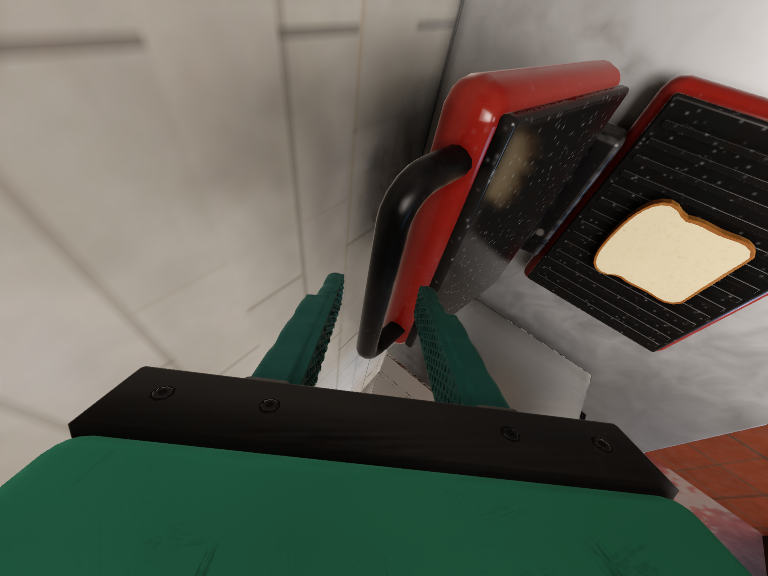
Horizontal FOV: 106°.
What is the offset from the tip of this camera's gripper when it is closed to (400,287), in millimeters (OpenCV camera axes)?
(20, -6, 93)

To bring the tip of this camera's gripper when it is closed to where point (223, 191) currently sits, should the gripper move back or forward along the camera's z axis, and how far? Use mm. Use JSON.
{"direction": "forward", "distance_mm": 67}

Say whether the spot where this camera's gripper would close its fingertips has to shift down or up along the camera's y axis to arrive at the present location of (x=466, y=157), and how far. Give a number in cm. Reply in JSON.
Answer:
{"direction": "up", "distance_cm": 8.6}

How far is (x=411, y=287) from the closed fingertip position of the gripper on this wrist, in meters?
0.086

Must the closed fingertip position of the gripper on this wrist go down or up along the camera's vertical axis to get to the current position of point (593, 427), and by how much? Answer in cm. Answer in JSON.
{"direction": "down", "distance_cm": 3.3}

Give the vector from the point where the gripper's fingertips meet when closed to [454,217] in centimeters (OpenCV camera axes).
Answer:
(5.6, -5.9, 1.1)

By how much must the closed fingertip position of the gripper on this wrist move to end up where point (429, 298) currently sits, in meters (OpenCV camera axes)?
(0.032, 0.002, -0.025)

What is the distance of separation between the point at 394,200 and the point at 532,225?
277mm

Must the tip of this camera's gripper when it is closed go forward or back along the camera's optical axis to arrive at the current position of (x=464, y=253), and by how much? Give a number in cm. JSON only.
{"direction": "forward", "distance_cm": 4.9}

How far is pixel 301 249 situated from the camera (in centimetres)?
42.2

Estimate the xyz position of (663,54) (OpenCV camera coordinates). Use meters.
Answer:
(0.297, -0.248, 0.307)

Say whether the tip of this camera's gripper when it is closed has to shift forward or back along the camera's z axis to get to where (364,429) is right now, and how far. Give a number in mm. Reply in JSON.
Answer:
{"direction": "back", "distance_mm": 143}

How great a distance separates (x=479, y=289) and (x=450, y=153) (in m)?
0.275

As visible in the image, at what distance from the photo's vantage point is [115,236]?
0.226 metres

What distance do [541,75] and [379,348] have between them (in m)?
0.266

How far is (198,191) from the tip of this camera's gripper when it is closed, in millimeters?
192

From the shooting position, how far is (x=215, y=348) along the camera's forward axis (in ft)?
1.305

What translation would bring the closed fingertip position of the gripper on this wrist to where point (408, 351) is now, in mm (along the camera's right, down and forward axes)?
(48, 111, 322)

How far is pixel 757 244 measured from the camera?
30.2 cm

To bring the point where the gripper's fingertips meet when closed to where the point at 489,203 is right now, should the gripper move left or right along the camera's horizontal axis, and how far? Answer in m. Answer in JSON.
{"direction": "right", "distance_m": 0.082}
